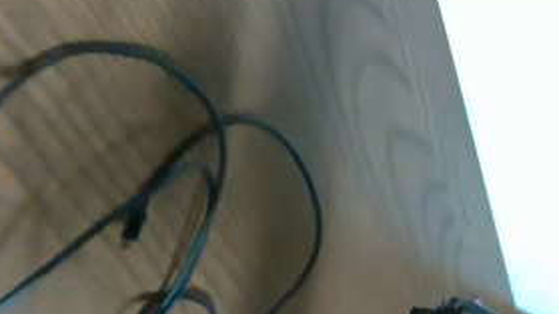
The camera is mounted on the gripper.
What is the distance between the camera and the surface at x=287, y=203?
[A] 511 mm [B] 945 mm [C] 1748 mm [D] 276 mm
A
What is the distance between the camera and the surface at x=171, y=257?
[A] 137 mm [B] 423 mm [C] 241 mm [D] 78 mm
B
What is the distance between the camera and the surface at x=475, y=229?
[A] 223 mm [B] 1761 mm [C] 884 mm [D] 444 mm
C
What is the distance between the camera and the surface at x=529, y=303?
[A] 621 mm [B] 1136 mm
B
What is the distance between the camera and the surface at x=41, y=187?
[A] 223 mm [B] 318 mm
B
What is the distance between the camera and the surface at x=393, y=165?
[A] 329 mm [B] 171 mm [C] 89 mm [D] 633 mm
D
